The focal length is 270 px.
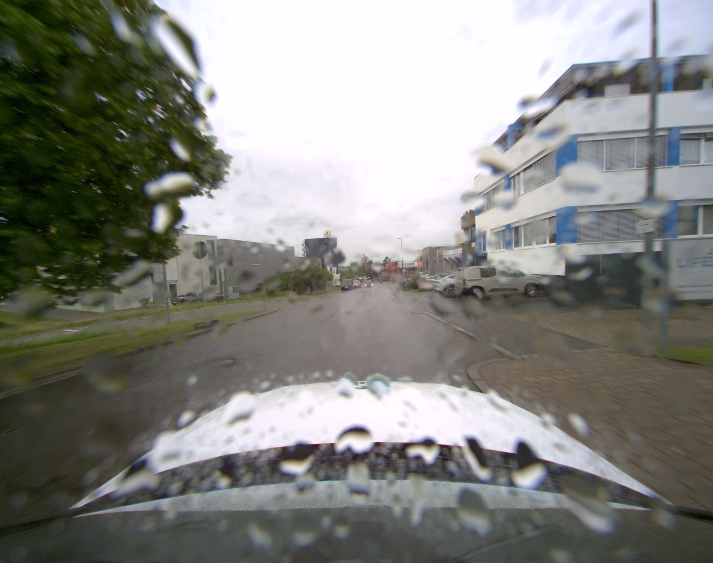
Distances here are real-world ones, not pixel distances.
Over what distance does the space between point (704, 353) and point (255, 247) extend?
150 ft

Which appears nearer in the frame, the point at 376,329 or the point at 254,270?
the point at 376,329

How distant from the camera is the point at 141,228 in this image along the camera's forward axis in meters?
6.33

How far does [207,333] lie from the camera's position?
8.30m

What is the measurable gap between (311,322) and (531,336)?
271 inches

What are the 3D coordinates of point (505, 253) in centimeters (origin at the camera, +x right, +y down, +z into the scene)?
(981, -175, 1818)

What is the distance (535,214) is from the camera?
14668 mm

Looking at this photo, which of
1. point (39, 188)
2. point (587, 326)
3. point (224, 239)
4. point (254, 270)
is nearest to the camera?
point (39, 188)

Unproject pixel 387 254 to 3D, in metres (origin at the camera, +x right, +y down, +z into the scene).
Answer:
(4.01, -4.02, 41.92)

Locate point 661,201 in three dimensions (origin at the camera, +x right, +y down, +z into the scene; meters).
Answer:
(13.81, -3.55, 12.30)

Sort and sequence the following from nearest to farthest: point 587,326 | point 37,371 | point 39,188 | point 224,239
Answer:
1. point 39,188
2. point 37,371
3. point 587,326
4. point 224,239

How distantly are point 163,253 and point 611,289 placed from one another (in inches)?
608

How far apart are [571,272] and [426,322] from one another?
26.8 feet

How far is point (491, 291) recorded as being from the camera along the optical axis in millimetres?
13544

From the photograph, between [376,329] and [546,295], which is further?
[546,295]

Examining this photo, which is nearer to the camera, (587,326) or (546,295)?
(587,326)

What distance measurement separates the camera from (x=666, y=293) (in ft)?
15.0

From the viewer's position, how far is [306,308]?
49.2 ft

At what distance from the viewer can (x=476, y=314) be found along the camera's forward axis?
957 centimetres

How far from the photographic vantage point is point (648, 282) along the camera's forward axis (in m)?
4.43

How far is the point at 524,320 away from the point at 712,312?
542cm

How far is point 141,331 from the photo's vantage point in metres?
8.98

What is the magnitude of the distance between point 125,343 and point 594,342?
35.2ft
